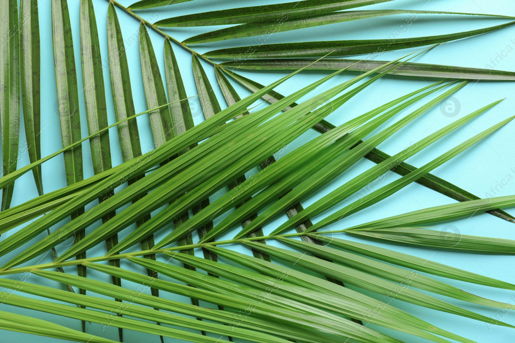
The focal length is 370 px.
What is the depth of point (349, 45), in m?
0.332
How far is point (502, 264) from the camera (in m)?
0.348
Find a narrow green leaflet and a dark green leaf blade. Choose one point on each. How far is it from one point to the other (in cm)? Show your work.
Narrow green leaflet: at (179, 125), depth ≈ 32.7 cm
Dark green leaf blade: at (154, 90), depth ≈ 33.3 cm
Difference across the image ≈ 4.0 cm
Depth difference = 33.3 − 32.7 = 0.6 cm
Straight-line distance = √(difference across the image² + depth difference²) = √(4.0² + 0.6²) = 4.0 cm
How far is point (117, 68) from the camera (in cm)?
33.2
